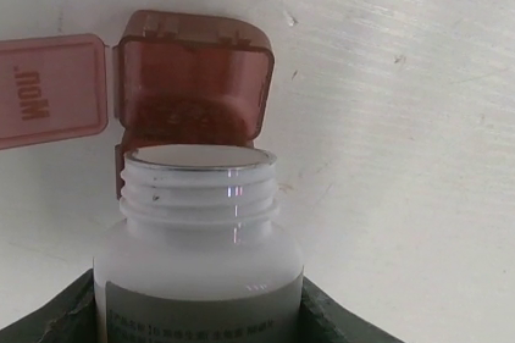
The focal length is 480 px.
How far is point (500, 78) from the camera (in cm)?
14.0
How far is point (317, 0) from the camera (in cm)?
12.6
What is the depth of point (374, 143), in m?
0.16
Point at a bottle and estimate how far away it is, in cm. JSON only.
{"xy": [199, 275], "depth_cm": 9.7}
